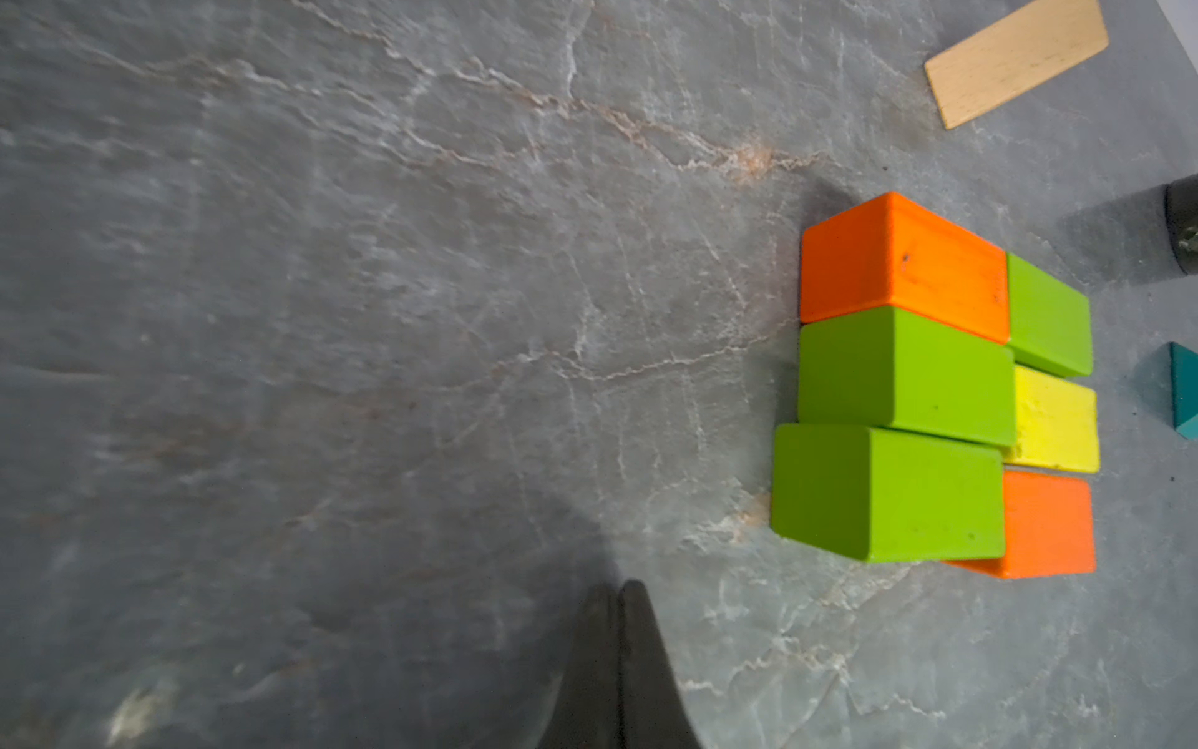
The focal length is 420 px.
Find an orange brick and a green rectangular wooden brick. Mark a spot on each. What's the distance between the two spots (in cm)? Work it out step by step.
Orange brick: at (883, 253), depth ≈ 11.1 cm
Green rectangular wooden brick: at (1050, 344), depth ≈ 14.2 cm
Difference in the image plane ≈ 8.0 cm
Depth difference = 14.2 - 11.1 = 3.1 cm
Straight-line distance = √(difference in the image plane² + depth difference²) = √(8.0² + 3.1²) = 8.6 cm
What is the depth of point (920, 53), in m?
0.180
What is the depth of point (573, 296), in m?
0.103
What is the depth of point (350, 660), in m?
0.078
